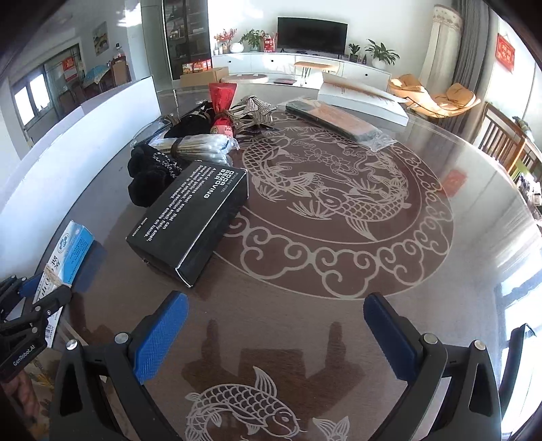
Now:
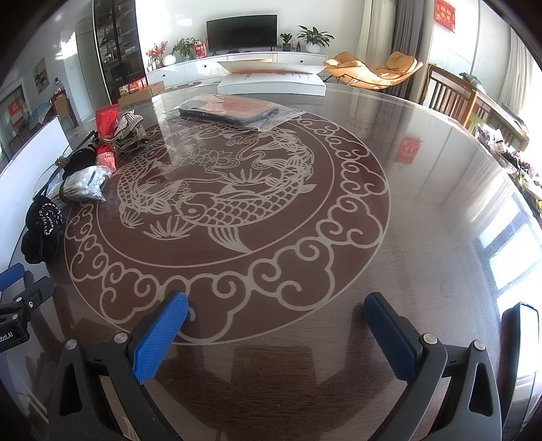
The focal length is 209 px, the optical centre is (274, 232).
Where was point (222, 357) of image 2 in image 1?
[360, 310]
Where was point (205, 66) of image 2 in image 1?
[272, 61]
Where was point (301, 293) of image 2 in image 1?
[407, 274]
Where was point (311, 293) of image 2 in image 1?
[412, 275]
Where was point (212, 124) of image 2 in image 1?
[323, 130]
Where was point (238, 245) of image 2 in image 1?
[368, 234]
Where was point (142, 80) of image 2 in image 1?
[207, 62]
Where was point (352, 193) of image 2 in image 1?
[432, 216]
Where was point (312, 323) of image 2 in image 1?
[412, 293]
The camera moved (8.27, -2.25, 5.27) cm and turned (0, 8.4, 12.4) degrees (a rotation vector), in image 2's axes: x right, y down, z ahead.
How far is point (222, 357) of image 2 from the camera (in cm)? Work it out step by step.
Same point in image 1: (360, 310)
Lens distortion: too large to triangulate
Depth by eye ≈ 9.6 cm
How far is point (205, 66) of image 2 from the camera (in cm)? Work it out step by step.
Same point in image 1: (272, 61)
Lens distortion: too large to triangulate
Depth by eye ≈ 194.7 cm
